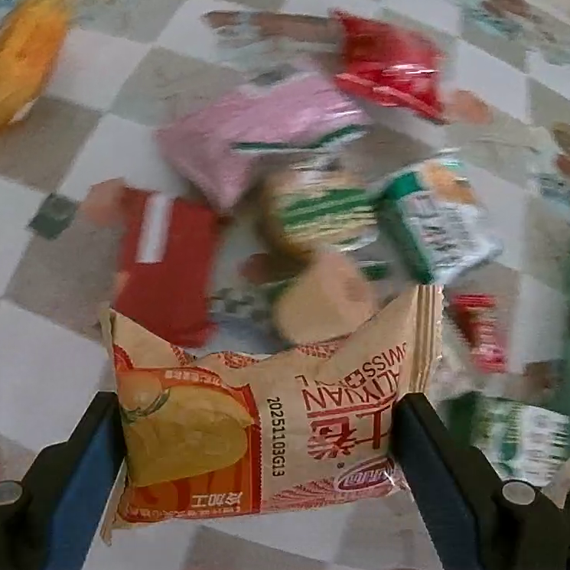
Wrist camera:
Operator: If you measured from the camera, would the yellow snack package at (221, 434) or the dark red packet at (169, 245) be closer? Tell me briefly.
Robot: The yellow snack package is closer to the camera.
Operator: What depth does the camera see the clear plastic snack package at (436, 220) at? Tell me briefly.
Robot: Maybe 9 in.
